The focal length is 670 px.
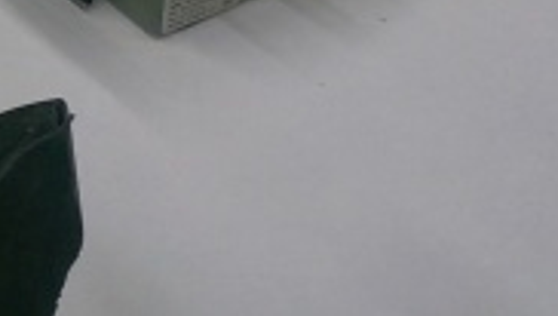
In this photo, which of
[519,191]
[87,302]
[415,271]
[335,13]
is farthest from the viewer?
[335,13]

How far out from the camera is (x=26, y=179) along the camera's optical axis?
7.6cm

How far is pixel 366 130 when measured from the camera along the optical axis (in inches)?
8.13

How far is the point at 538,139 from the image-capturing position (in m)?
0.22

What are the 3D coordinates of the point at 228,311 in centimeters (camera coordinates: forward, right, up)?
(15.7, -1.1, -3.4)

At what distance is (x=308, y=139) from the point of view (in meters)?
0.20

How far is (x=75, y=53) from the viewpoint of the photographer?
205 mm

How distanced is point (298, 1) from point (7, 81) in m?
0.11

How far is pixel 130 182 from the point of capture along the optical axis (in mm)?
177

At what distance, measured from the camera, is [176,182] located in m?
0.18

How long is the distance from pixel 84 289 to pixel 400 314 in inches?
2.90

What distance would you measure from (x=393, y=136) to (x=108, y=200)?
88 mm

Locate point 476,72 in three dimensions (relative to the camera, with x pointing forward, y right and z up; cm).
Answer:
(23.8, 7.3, 3.1)

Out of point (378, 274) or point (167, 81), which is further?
point (167, 81)

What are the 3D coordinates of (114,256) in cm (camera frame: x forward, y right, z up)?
(16.2, -3.8, -2.2)

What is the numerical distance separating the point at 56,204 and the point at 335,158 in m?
0.12

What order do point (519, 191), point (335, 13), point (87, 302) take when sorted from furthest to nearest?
point (335, 13)
point (519, 191)
point (87, 302)

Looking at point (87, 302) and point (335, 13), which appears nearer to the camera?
point (87, 302)

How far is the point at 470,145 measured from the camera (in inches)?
8.30

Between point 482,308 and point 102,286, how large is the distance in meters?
0.09

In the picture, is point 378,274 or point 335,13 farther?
point 335,13

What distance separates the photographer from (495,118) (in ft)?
0.73

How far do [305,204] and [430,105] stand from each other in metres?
0.07
